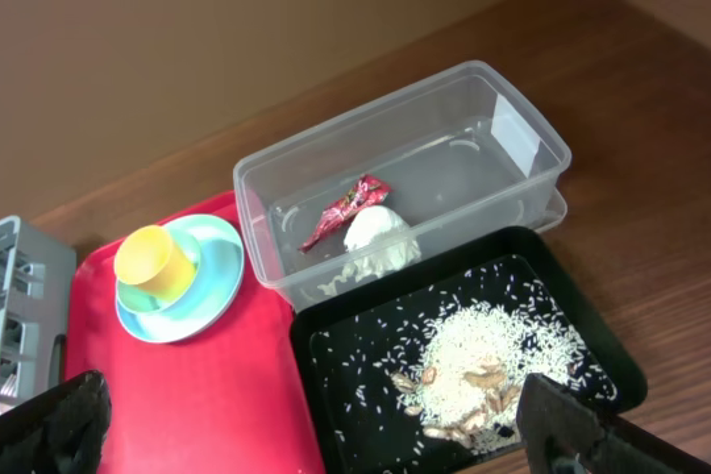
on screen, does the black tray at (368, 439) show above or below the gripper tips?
Below
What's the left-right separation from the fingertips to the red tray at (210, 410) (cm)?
Left: 11.3 cm
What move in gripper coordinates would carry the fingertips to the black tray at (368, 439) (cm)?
Right: 5.0 cm, down: 26.7 cm, forward: 21.2 cm
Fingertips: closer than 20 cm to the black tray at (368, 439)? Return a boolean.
False
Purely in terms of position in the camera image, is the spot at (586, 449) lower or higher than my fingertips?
Lower
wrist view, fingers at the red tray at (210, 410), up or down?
Down
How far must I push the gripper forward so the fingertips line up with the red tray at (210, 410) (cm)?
Approximately 26.6 cm
